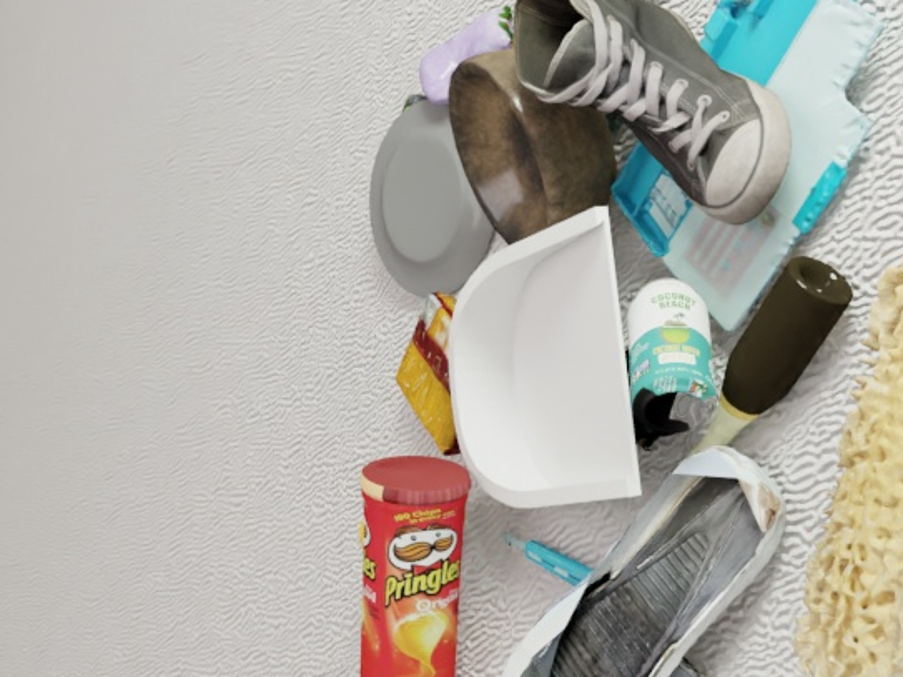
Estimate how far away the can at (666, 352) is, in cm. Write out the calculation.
Edges: (659, 278), (679, 434)
Actual size: about 10.4 cm
Size in the image = sqrt((679 - 659)^2 + (434 - 278)^2) = 157 px
Focal length: about 1530 px
Depth = focal length * actual size / size in the image = 1530 * 10.4 / 157 = 101.4 cm
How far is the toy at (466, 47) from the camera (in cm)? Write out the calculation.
Edges: (421, 89), (512, 11)
Actual size: about 10.6 cm
Size in the image = sqrt((512 - 421)^2 + (89 - 11)^2) = 120 px
Depth = focal length * actual size / size in the image = 1530 * 10.6 / 120 = 135.2 cm
